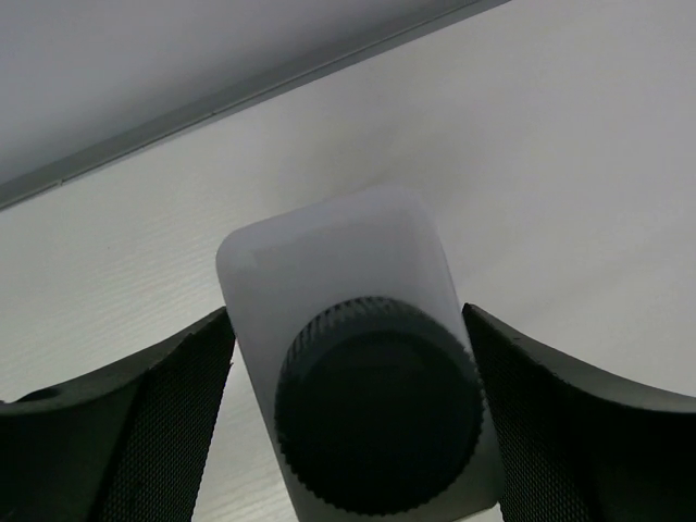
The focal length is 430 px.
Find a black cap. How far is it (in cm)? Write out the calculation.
Pixel: (381, 399)
Edges: (280, 372), (476, 443)
Span in the image = √((476 − 280)² + (443 − 372)²) = 208 px
True span ≈ 3.5 cm
Distance = focal length × true span ÷ span in the image = 430 × 3.5 ÷ 208 = 7.2 cm
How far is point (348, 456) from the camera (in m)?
0.07
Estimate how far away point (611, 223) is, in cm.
25.9
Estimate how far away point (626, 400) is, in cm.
6.7
